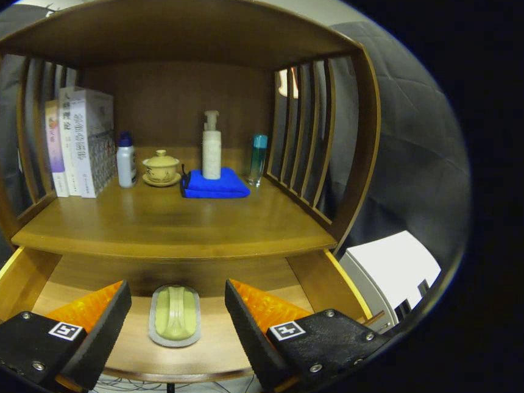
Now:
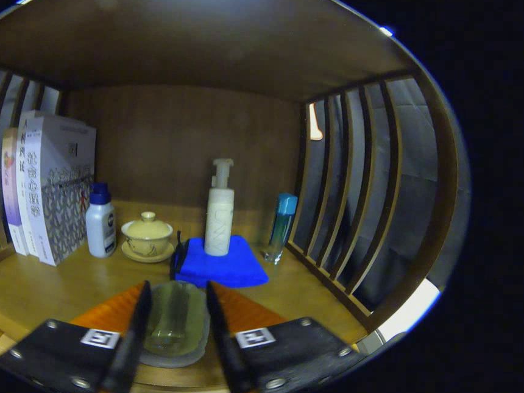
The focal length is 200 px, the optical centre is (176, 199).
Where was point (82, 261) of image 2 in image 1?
[114, 192]
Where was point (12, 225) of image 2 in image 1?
[56, 172]
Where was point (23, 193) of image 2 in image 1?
[68, 145]
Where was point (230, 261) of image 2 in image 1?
[222, 181]
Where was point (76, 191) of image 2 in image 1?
[104, 141]
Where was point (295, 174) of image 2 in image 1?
[268, 120]
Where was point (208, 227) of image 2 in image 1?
[204, 158]
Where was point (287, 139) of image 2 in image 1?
[260, 96]
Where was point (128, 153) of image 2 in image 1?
[139, 111]
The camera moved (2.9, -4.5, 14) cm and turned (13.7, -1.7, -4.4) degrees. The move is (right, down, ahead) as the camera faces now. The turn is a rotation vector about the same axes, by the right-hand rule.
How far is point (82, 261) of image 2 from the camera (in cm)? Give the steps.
Match in image 1: (114, 192)
Lens distortion: too large to triangulate
Depth ≈ 28.3 cm
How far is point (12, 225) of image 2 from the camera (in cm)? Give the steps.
Match in image 1: (56, 172)
Lens distortion: too large to triangulate
Depth ≈ 24.1 cm
